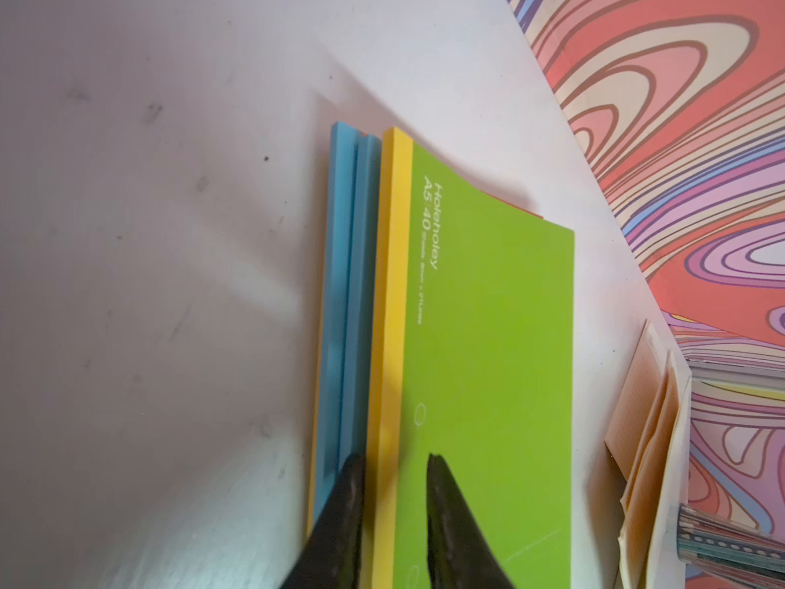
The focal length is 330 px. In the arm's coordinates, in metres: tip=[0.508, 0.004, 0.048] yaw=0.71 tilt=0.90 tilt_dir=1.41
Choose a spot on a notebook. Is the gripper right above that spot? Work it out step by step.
Notebook: pixel (482, 379)
Spot straight below the gripper: (388, 472)
Offset right in the picture ≈ 0.051 m
Offset up in the picture ≈ 0.018 m
Picture right, in the arm's axes = (cos(yaw), sin(yaw)) = (cos(0.71), sin(0.71)) = (0.758, 0.652)
Picture up, in the arm's axes = (-sin(yaw), cos(yaw)) = (-0.652, 0.758)
Move = offset right * picture right + offset up * picture up = 0.051 * (0.758, 0.652) + 0.018 * (-0.652, 0.758) = (0.027, 0.047) m
New position = tip + move = (0.508, 0.004) + (0.027, 0.047) = (0.535, 0.051) m
Distance to move = sqrt(0.027^2 + 0.047^2) = 0.054 m
Lined up (within 0.02 m)? 0.054 >= 0.02, so no
